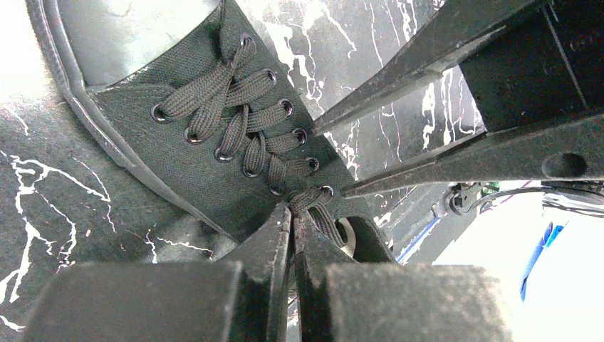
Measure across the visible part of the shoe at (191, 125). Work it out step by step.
Physical size: about 8.5 cm
Opposite edges: (129, 170), (279, 63)
Size in the image = sqrt((279 - 129)^2 + (170 - 63)^2) = 184 px
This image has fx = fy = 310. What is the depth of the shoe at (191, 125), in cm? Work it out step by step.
Depth = focal length * physical size / size in the image = 310 * 8.5 / 184 = 14.3 cm
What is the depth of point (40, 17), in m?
0.104
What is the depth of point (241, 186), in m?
0.157
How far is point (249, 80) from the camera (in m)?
0.134
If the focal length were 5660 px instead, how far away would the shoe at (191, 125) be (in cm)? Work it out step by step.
Depth = focal length * physical size / size in the image = 5660 * 8.5 / 184 = 261.5 cm
